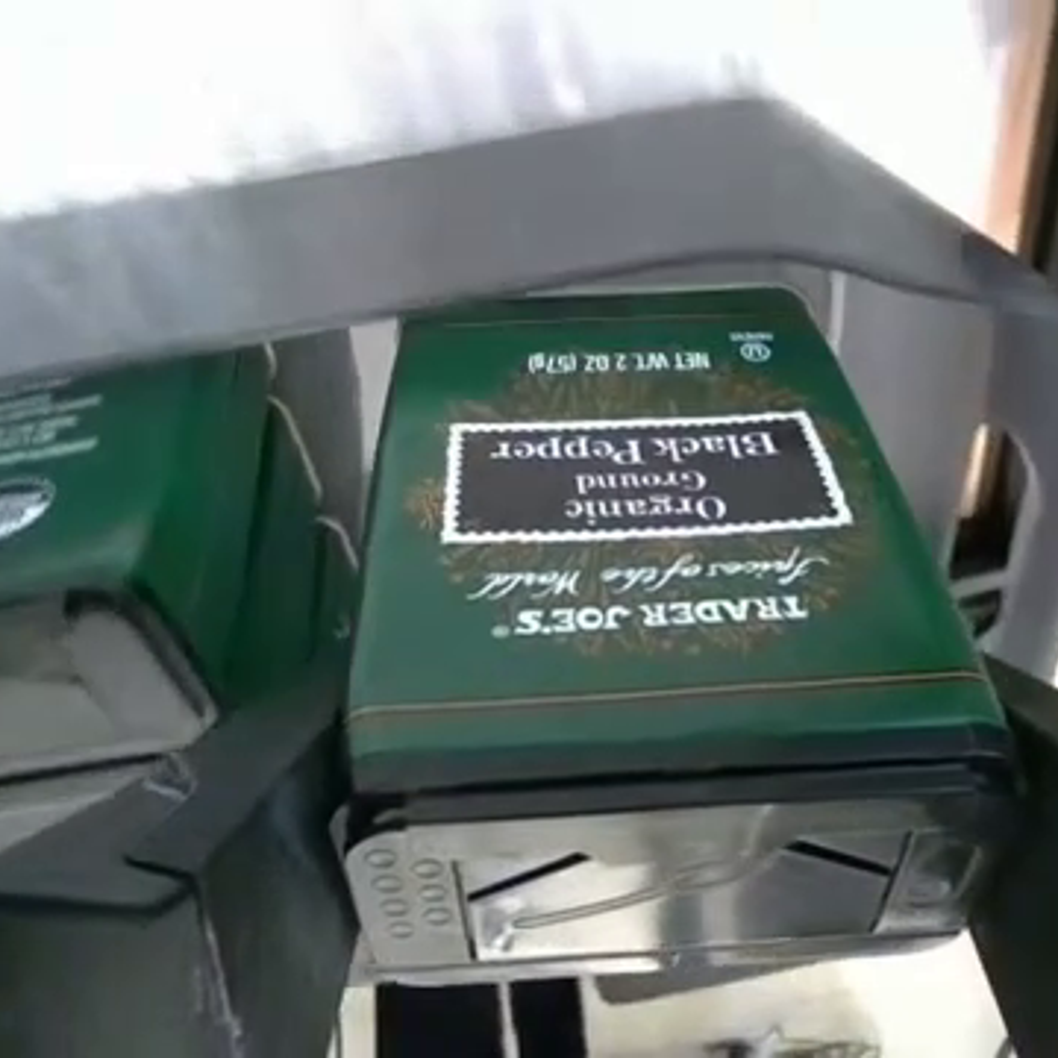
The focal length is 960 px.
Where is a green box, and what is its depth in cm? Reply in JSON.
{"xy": [659, 606], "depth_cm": 9.3}
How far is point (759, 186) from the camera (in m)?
0.14
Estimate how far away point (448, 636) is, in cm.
9.0
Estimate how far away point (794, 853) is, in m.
0.09
